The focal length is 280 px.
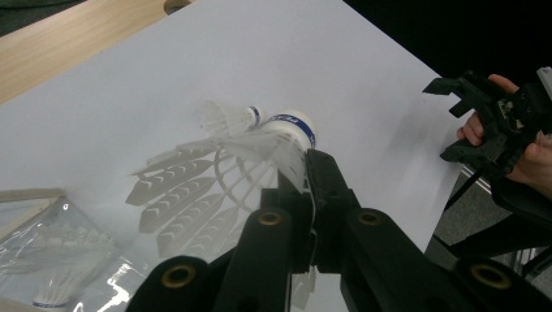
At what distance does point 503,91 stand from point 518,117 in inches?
1.68

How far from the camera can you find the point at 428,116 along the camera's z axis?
481mm

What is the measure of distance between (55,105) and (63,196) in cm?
11.2

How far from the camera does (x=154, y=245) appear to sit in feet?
0.978

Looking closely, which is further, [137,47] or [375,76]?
[375,76]

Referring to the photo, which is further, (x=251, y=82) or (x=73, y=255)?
(x=251, y=82)

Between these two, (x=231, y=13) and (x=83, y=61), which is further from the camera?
(x=231, y=13)

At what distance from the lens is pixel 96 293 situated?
0.886ft

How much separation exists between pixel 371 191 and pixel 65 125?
39.1 cm

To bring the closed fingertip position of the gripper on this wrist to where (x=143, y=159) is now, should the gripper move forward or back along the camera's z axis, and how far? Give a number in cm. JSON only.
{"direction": "forward", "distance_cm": 21.6}

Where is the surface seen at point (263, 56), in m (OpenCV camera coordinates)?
(-0.020, -0.154, 0.436)

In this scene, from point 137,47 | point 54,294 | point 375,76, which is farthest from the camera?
point 375,76

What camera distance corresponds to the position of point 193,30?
42.0cm

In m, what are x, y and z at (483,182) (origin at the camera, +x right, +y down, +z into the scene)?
(1.039, 0.133, 1.407)

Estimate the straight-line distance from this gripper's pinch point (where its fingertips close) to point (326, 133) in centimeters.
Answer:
30.9

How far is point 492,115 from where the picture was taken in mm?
352

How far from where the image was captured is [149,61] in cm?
38.0

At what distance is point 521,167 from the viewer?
38.0 cm

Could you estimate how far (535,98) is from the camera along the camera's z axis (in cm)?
31.8

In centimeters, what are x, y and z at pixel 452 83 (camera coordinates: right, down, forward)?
(22.6, -9.3, 36.1)

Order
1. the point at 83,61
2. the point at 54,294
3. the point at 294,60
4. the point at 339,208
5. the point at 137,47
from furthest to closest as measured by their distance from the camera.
1. the point at 294,60
2. the point at 137,47
3. the point at 83,61
4. the point at 54,294
5. the point at 339,208

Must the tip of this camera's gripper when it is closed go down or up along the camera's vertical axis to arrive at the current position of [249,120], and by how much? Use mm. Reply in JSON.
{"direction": "up", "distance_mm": 53}

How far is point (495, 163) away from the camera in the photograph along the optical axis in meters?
0.327

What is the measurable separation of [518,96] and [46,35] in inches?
23.92

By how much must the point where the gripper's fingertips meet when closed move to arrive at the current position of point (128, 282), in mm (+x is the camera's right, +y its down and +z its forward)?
(-157, 118, 165)

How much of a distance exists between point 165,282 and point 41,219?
311 millimetres

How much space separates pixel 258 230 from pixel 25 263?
12.40 inches
